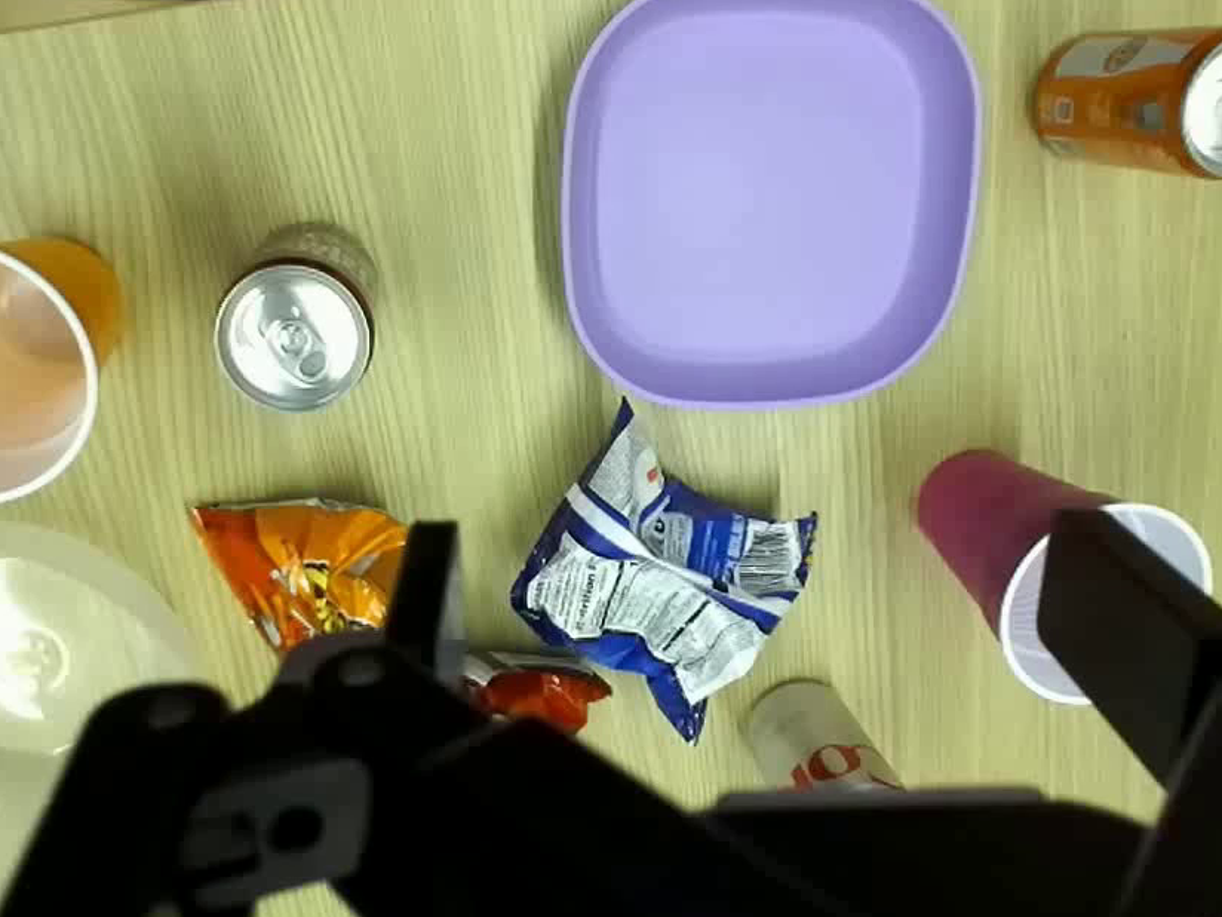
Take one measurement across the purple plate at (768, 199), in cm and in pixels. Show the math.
True size: about 18.6 cm
Edge pixels: (561, 190), (978, 190)
Apparent size = 978 - 561 = 417 px
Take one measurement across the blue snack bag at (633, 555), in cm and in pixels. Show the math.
True size: about 11.6 cm
Edge pixels: (556, 507), (767, 638)
Apparent size = sqrt((767 - 556)^2 + (638 - 507)^2) = 248 px
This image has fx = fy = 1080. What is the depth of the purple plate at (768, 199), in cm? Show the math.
Distance from the camera = focal length * true size / apparent size = 1080 * 18.6 / 417 = 48.2 cm
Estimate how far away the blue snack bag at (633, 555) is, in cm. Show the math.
Distance from the camera = focal length * true size / apparent size = 1080 * 11.6 / 248 = 50.5 cm
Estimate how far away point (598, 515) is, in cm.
47.0
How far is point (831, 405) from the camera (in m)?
0.534
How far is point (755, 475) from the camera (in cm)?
54.1
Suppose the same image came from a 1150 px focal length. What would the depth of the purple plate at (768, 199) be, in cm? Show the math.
Distance from the camera = focal length * true size / apparent size = 1150 * 18.6 / 417 = 51.3 cm
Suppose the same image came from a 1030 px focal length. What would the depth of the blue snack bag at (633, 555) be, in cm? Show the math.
Distance from the camera = focal length * true size / apparent size = 1030 * 11.6 / 248 = 48.2 cm
